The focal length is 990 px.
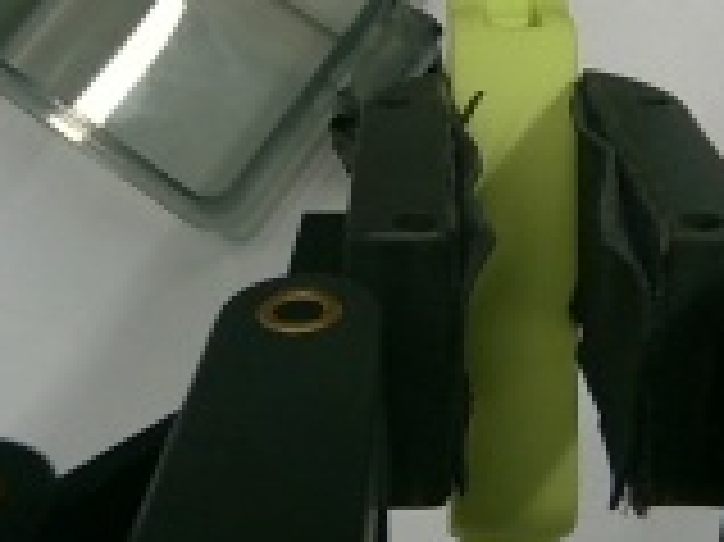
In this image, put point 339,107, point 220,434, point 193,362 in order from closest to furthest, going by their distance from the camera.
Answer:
1. point 220,434
2. point 339,107
3. point 193,362

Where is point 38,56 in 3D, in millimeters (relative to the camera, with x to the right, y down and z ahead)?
(-64, -43, 201)

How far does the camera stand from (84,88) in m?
0.200

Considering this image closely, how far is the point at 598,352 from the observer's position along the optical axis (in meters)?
0.087

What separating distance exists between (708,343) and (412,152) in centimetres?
2.9

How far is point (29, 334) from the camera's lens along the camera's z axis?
19.3cm

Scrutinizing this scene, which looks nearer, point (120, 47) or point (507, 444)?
point (507, 444)

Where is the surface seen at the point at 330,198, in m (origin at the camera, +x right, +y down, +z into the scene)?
(-0.006, -0.015, 0.196)

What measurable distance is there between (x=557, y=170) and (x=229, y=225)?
0.258ft

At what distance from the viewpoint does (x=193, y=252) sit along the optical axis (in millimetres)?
196

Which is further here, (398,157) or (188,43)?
(188,43)

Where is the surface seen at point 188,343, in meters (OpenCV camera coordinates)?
(-0.032, 0.013, 0.193)

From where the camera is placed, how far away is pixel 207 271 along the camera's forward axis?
0.640ft

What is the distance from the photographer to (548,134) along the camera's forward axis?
0.091 m

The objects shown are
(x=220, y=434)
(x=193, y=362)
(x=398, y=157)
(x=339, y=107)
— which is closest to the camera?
(x=220, y=434)

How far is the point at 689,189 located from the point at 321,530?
4.2cm

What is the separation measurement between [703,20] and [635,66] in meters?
0.019

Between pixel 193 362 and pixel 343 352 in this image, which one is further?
pixel 193 362

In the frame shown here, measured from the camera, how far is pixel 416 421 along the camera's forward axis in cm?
7.7

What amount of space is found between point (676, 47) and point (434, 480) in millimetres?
151

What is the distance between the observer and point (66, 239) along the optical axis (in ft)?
0.644

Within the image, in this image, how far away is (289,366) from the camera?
0.066m
